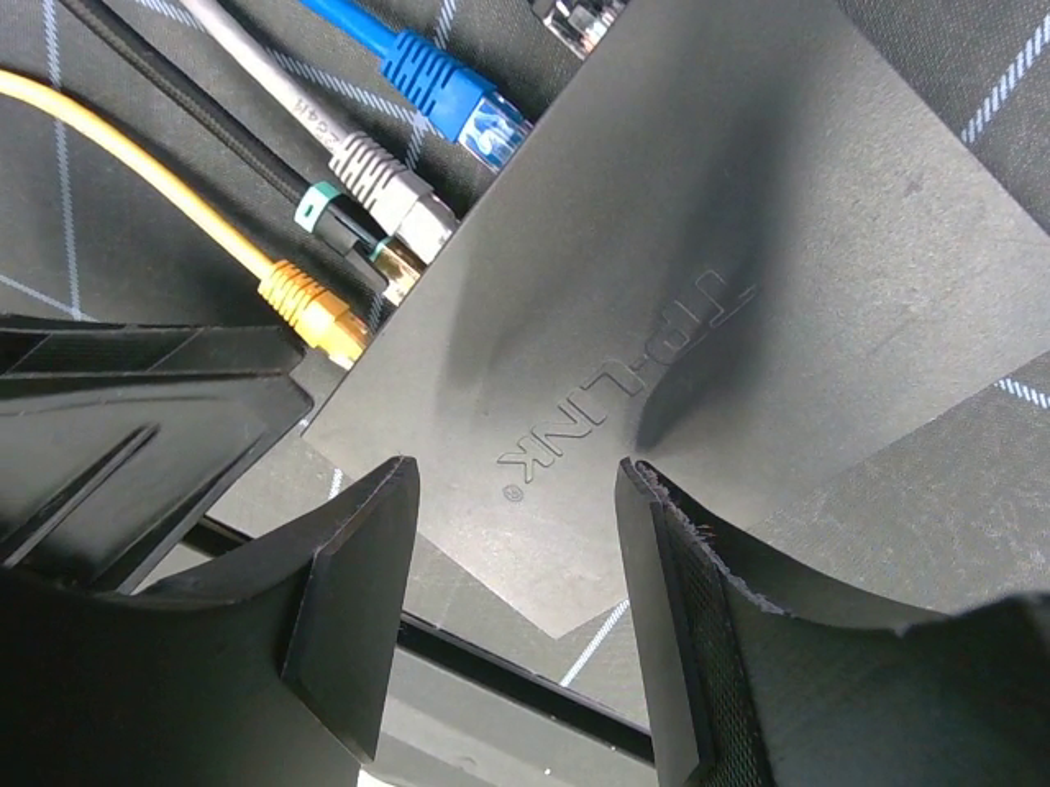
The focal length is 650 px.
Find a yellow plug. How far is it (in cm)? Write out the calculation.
Location: (322, 318)
Endpoints: (299, 334), (330, 292)
Span in the image = √((330 − 299)² + (334 − 292)²) = 52 px
Physical span ≈ 1.4 cm
Distance = focal length × physical span / span in the image = 650 × 1.4 / 52 = 17.5 cm
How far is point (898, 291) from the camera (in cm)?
11.8
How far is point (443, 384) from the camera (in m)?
0.159
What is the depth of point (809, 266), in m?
0.121
